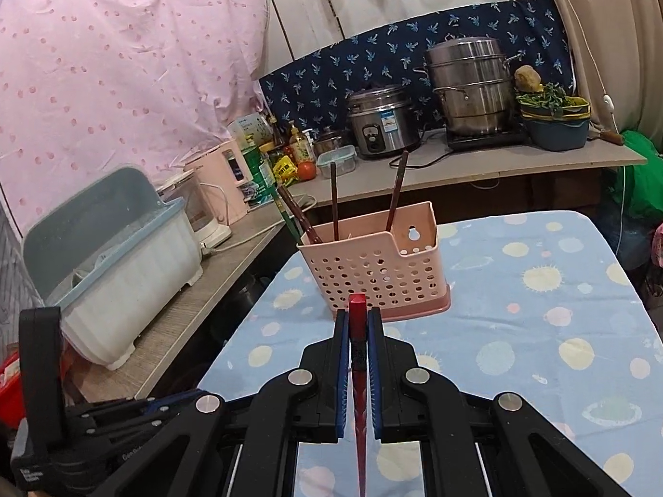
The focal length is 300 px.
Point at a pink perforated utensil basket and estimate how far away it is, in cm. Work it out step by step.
Pixel: (396, 268)
Opposite edges: (316, 281), (440, 255)
Size in pixels = sqrt((440 - 316)^2 + (281 - 255)^2) = 127 px
True size ≈ 18.1 cm
Depth = focal length * true size / size in pixels = 300 * 18.1 / 127 = 42.8 cm
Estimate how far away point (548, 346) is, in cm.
29.4
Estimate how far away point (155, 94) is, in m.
0.742
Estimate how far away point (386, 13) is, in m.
1.075
